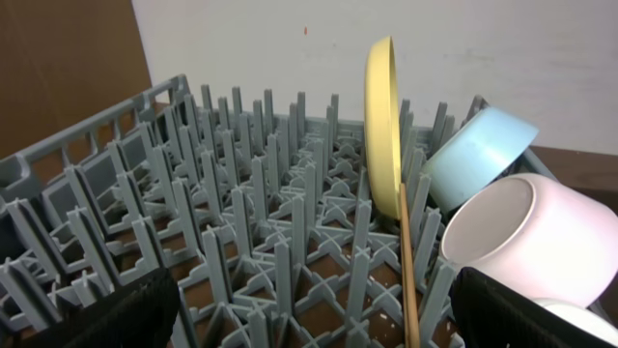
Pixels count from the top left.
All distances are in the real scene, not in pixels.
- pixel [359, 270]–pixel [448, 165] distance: 143 mm
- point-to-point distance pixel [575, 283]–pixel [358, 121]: 415 mm
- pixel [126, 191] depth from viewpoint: 286 mm
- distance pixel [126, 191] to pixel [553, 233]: 332 mm
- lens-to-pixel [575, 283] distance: 175 mm
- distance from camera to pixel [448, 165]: 287 mm
